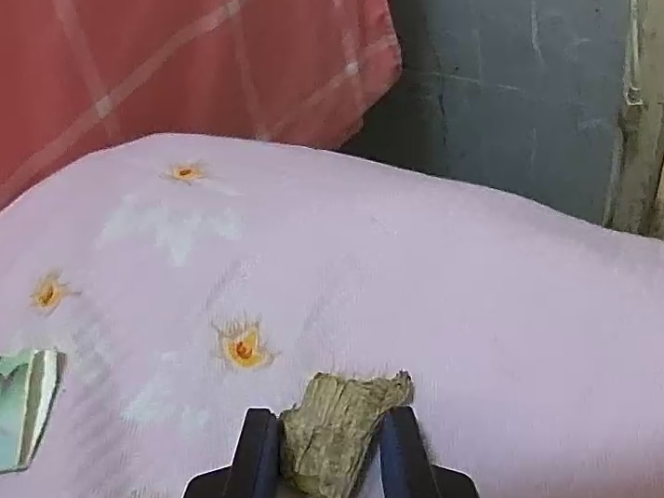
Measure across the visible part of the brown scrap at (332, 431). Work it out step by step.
True size ~ 2.8 cm
Endpoints: (297, 491), (363, 379)
Size in the image = sqrt((363 - 297)**2 + (491 - 379)**2) = 130 px
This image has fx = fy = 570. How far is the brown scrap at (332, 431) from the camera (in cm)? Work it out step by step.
Depth = focal length * true size / size in the image = 570 * 2.8 / 130 = 12.3 cm
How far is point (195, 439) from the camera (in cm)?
12.7
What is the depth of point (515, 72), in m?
0.54
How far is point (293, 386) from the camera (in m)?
0.13
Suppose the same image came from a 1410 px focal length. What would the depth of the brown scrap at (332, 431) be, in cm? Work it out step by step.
Depth = focal length * true size / size in the image = 1410 * 2.8 / 130 = 30.4 cm
